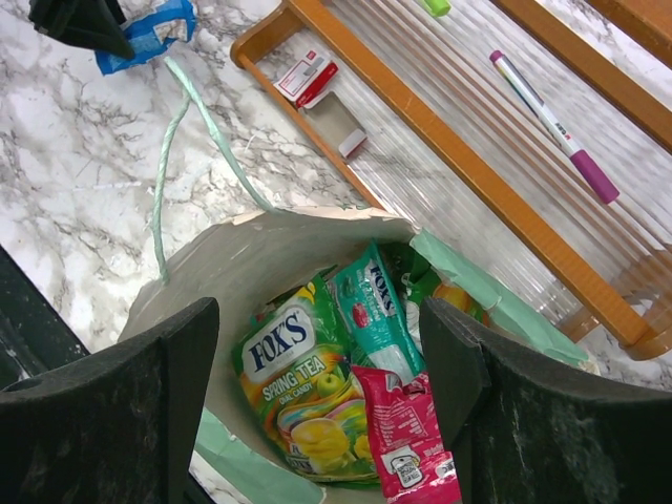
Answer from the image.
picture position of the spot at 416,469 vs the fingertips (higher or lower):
lower
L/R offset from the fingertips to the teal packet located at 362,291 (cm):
right: 2.6
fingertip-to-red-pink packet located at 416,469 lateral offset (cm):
right: 5.4
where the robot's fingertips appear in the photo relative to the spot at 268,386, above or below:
above
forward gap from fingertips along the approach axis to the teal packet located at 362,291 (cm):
9.0
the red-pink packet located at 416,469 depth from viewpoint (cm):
24.8
